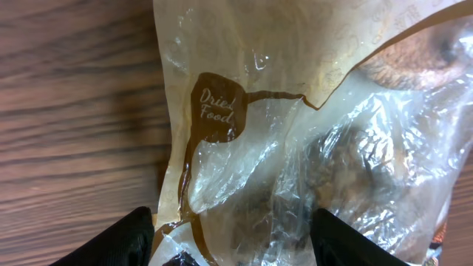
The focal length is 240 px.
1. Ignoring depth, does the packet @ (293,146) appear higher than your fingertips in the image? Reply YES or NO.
YES.
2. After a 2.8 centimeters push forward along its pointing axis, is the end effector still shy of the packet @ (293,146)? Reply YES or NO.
NO.
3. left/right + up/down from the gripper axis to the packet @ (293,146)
Right 2.4 centimeters, then up 2.5 centimeters.
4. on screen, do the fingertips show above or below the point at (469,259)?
Above.
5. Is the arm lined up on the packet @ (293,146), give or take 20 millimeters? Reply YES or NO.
NO.
